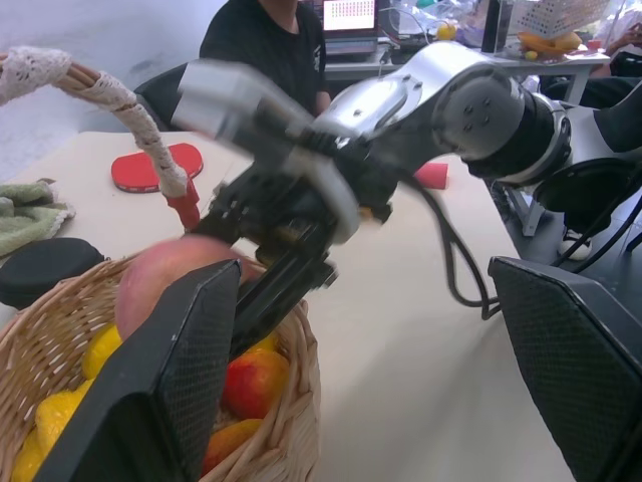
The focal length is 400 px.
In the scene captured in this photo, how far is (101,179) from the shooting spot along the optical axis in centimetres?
67.5

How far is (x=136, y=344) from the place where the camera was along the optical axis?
0.06 metres

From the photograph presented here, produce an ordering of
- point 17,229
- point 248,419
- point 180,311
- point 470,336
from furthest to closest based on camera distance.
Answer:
point 17,229
point 470,336
point 248,419
point 180,311

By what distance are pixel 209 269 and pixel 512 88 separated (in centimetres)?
23.5

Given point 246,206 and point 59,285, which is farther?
point 59,285

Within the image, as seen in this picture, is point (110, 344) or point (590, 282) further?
point (110, 344)

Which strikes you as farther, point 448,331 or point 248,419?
point 448,331

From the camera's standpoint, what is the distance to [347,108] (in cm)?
23.2

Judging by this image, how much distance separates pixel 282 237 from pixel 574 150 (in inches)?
8.92

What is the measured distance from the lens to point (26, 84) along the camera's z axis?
0.517 feet

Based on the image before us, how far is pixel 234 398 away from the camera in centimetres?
27.9

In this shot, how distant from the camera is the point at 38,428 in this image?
24.1cm

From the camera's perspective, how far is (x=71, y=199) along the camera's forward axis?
615mm

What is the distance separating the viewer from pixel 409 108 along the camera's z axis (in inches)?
8.76

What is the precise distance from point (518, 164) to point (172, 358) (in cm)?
27.8

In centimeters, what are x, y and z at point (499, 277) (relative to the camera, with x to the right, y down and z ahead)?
(4.5, 0.9, 9.9)

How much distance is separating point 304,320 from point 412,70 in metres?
0.17

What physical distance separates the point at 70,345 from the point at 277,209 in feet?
0.68

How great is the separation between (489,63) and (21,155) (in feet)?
2.48

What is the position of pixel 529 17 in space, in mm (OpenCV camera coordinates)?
(618, -667, 1157)

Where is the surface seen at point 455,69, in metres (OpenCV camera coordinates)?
(0.077, -0.099, 0.225)

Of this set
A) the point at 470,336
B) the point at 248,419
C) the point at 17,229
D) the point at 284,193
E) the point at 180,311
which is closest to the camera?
the point at 180,311

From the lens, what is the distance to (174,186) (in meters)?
0.27
